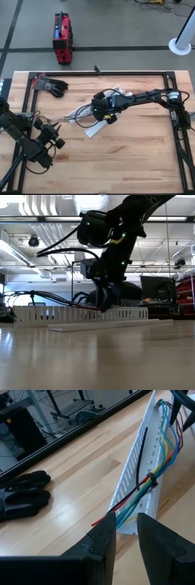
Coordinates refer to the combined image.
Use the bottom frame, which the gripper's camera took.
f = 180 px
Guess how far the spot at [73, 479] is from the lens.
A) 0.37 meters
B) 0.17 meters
A) 0.37 meters

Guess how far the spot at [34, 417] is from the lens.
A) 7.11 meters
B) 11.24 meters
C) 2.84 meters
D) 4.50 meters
C) 2.84 meters

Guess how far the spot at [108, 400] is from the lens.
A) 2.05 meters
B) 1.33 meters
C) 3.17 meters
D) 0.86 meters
C) 3.17 meters

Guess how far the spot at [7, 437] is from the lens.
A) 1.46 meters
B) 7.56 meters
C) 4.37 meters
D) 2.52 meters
D) 2.52 meters

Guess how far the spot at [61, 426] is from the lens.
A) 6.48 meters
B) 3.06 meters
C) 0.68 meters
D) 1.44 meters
B) 3.06 meters

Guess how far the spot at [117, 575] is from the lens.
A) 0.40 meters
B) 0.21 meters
B) 0.21 meters

